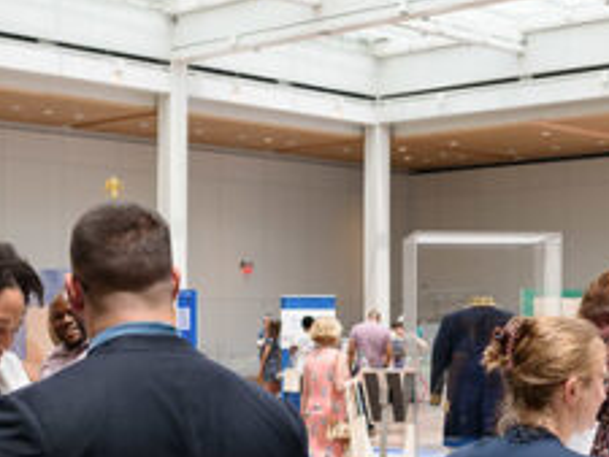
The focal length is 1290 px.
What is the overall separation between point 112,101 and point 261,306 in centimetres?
764

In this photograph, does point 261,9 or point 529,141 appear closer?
point 261,9

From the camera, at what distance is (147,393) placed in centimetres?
168

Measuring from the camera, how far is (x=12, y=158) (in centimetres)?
2097

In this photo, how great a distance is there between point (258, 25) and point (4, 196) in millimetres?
6823

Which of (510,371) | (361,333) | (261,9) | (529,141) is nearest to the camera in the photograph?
(510,371)

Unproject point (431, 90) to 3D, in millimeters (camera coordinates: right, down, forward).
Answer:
(1854, -2010, 18754)

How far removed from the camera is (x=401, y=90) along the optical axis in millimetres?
19132

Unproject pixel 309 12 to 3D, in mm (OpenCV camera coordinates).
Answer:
(81, -2461, 14911)

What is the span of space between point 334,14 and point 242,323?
1027 centimetres

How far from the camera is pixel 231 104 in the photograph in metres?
18.2

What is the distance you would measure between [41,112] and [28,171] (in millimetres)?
1688

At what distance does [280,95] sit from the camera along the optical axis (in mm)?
18296

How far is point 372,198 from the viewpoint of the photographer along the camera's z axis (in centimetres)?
1947

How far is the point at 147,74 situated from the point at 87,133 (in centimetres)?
522

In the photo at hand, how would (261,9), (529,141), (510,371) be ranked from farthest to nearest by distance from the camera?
(529,141), (261,9), (510,371)

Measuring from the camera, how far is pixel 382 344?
12.4 metres

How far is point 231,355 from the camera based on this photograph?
2332 centimetres

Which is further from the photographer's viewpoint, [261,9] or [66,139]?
[66,139]

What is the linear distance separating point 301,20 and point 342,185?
10763 millimetres

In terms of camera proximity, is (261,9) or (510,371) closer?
(510,371)

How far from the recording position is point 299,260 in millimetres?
24795

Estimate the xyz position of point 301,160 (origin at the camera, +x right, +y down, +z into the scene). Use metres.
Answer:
(-0.03, -1.28, 24.87)
